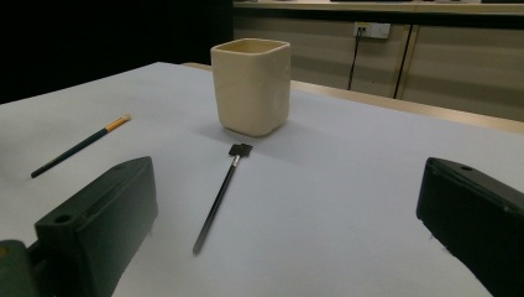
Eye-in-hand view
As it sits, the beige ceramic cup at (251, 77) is 0.110m tall.
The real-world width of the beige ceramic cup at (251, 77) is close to 0.096m.
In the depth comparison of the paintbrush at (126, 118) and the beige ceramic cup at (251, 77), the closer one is the beige ceramic cup.
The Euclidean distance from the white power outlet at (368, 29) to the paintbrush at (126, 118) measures 1.319m.
